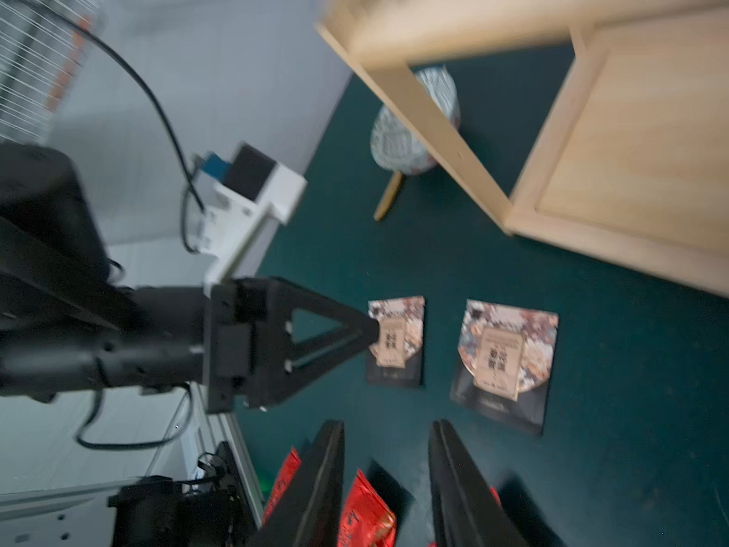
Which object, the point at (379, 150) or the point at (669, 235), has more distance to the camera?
The point at (379, 150) is farther.
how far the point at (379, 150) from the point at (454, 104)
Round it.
Looks like 4 inches.
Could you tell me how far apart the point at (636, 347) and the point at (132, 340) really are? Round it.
About 12 inches apart.
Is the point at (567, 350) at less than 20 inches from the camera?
Yes.
